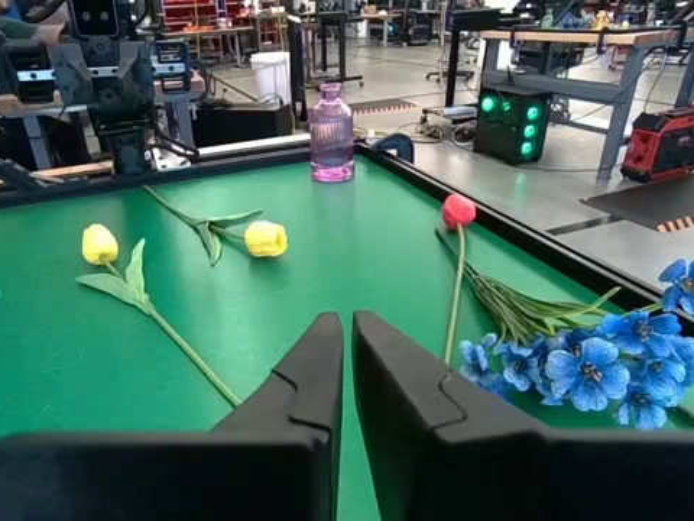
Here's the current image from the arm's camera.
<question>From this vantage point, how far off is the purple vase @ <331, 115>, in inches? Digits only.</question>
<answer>25.6</answer>
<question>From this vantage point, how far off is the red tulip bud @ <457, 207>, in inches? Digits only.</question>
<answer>20.0</answer>
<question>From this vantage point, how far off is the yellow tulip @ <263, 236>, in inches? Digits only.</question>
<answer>18.4</answer>
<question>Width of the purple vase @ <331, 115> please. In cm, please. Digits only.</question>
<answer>5.7</answer>
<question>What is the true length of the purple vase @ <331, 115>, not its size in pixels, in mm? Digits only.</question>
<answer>134</answer>
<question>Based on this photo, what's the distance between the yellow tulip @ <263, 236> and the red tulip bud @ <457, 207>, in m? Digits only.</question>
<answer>0.214</answer>
